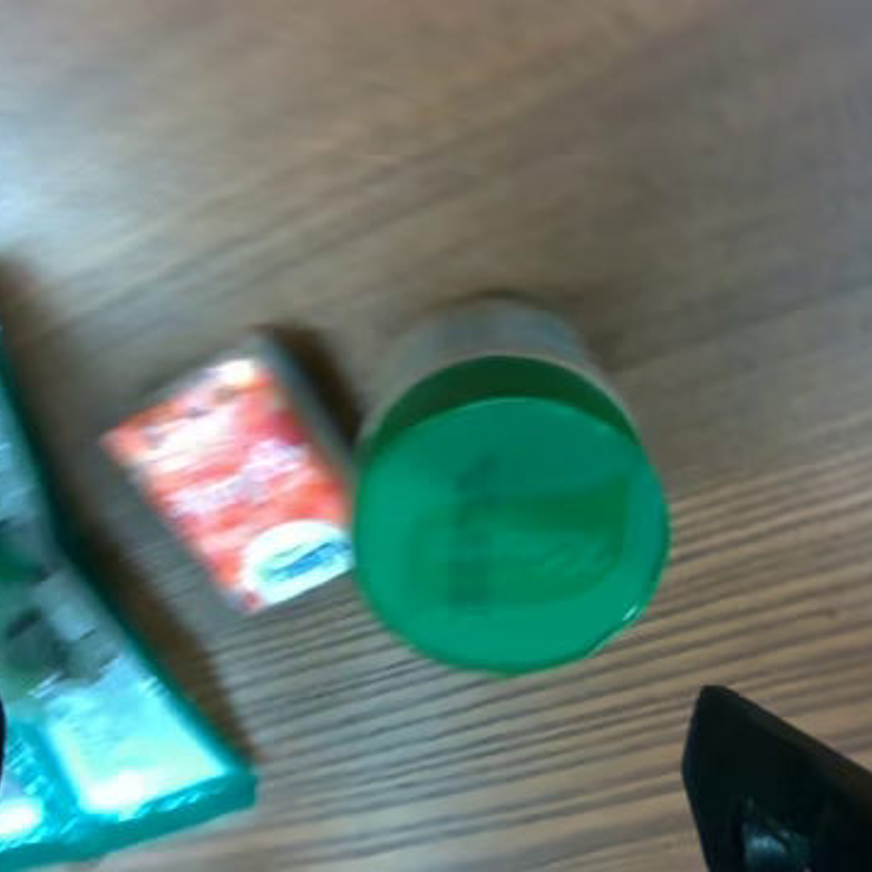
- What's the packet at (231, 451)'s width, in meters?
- About 0.055 m, judging by the image.
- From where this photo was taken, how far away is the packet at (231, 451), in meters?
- Somewhere near 0.222 m.
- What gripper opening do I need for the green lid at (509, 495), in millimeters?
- It measures about 61 mm.
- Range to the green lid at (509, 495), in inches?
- Maybe 6.1 in.
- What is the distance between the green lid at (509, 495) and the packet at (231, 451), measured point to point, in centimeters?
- The distance is about 9.3 cm.
